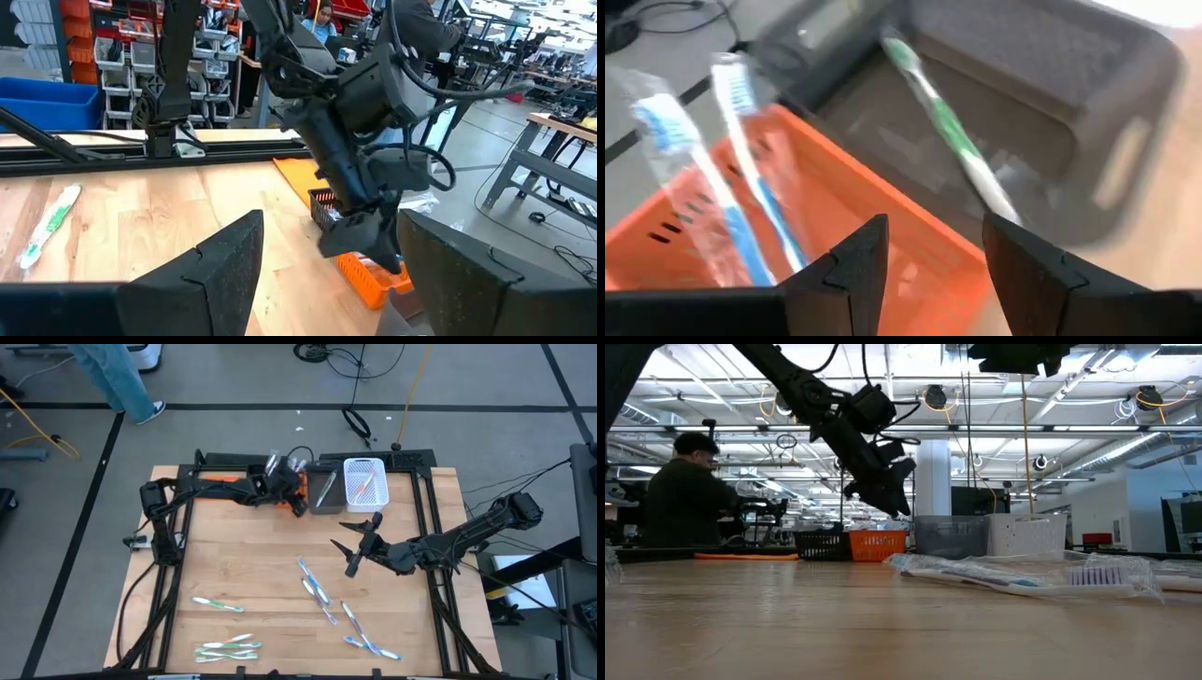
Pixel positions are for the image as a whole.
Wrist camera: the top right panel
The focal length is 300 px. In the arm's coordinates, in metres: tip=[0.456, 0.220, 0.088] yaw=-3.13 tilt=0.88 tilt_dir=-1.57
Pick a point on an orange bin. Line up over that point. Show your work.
Orange bin: pixel (838, 195)
Going straight down, the gripper lands at: (922, 271)
Gap right in the image: about -0.053 m
Gap up in the image: about 0.047 m
Image right, in the arm's axes = (cos(yaw), sin(yaw)) = (cos(-3.13), sin(-3.13)) = (-1.000, -0.012)
Image up, in the arm's axes = (-sin(yaw), cos(yaw)) = (0.012, -1.000)
Move = gap right * image right + gap up * image up = -0.053 * (-1.000, -0.012) + 0.047 * (0.012, -1.000) = (0.054, -0.046) m
New position = tip + move = (0.456, 0.220) + (0.054, -0.046) = (0.510, 0.174) m
Distance to move = sqrt(0.054^2 + (-0.046)^2) = 0.071 m
Lined up already (within 0.02 m)? 0.071 >= 0.02, so no
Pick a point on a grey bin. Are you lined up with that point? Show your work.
Grey bin: pixel (1071, 111)
Going straight down, the gripper lands at: (922, 271)
Gap right in the image: about 0.114 m
Gap up in the image: about 0.113 m
Image right, in the arm's axes = (cos(yaw), sin(yaw)) = (cos(-3.13), sin(-3.13)) = (-1.000, -0.012)
Image up, in the arm's axes = (-sin(yaw), cos(yaw)) = (0.012, -1.000)
Move = gap right * image right + gap up * image up = 0.114 * (-1.000, -0.012) + 0.113 * (0.012, -1.000) = (-0.113, -0.114) m
New position = tip + move = (0.456, 0.220) + (-0.113, -0.114) = (0.343, 0.106) m
Distance to move = sqrt((-0.113)^2 + (-0.114)^2) = 0.161 m
Lined up (within 0.02 m)? 0.161 >= 0.02, so no
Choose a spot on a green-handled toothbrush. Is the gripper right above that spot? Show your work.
Green-handled toothbrush: pixel (946, 131)
Going straight down, the gripper lands at: (922, 271)
Gap right in the image: about 0.018 m
Gap up in the image: about 0.092 m
Image right, in the arm's axes = (cos(yaw), sin(yaw)) = (cos(-3.13), sin(-3.13)) = (-1.000, -0.012)
Image up, in the arm's axes = (-sin(yaw), cos(yaw)) = (0.012, -1.000)
Move = gap right * image right + gap up * image up = 0.018 * (-1.000, -0.012) + 0.092 * (0.012, -1.000) = (-0.017, -0.092) m
New position = tip + move = (0.456, 0.220) + (-0.017, -0.092) = (0.439, 0.128) m
Distance to move = sqrt((-0.017)^2 + (-0.092)^2) = 0.094 m
Lined up (within 0.02 m)? 0.094 >= 0.02, so no
